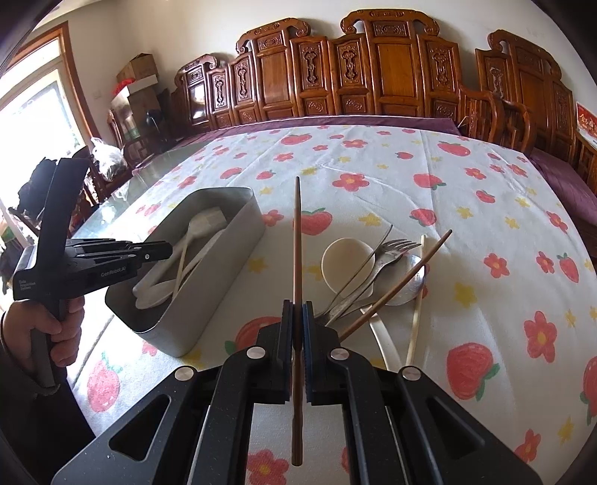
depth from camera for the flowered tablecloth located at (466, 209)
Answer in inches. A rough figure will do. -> about 10in
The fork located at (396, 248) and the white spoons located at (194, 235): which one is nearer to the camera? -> the fork
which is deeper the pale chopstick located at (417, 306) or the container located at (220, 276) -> the container
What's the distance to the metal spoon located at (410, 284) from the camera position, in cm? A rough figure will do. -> about 17cm
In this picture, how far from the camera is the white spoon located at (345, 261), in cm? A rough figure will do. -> about 20cm
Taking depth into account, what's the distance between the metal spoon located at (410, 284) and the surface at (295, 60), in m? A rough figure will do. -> about 1.39m
